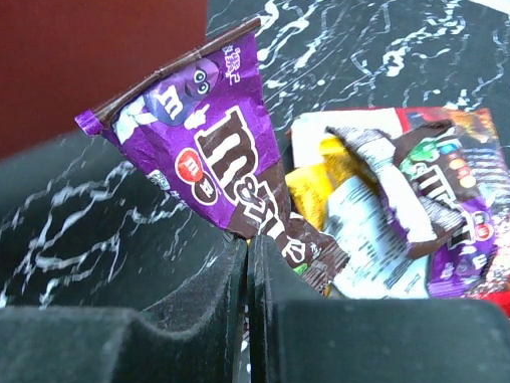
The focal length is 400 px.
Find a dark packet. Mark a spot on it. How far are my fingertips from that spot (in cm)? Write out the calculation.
Where the fingertips would meet: at (250, 243), depth: about 14.9 cm
Dark packet: at (426, 222), depth: about 24.3 cm
Ahead = object depth - fingertip depth = 24.3 - 14.9 = 9.4 cm
Right of the fingertips: about 10.3 cm
Down from the fingertips: about -0.2 cm
Distance = sqrt(ahead^2 + right^2 + down^2) = sqrt(9.4^2 + 10.3^2 + (-0.2)^2) = 13.9 cm
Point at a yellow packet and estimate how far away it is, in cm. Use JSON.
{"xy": [307, 182], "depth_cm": 32.1}
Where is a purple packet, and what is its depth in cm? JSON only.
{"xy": [192, 125], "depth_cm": 12.0}
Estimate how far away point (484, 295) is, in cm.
27.1
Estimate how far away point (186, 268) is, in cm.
34.2
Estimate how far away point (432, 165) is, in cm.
28.5
